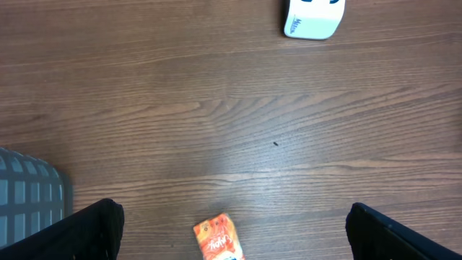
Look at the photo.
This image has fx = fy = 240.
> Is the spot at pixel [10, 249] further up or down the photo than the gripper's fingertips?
The spot at pixel [10, 249] is further down in the photo.
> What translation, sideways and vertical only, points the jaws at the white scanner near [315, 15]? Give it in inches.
Jog 5.3 inches to the right and 2.9 inches up.
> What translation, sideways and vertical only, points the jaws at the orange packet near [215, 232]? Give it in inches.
Jog 0.9 inches to the left and 7.6 inches down.
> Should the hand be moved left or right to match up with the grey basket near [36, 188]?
That's left.
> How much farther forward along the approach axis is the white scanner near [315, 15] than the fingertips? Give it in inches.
About 14.0 inches.
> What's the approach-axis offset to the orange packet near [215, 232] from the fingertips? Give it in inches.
It's 6.2 inches.
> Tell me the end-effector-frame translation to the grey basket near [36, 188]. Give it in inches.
The TCP reaches the grey basket near [36, 188] after a tool-frame translation of 8.7 inches to the left, 4.0 inches down and 5.3 inches forward.
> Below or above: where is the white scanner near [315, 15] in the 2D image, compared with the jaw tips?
The white scanner near [315, 15] appears above the jaw tips in the 2D image.
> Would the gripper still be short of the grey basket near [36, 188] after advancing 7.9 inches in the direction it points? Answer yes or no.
no
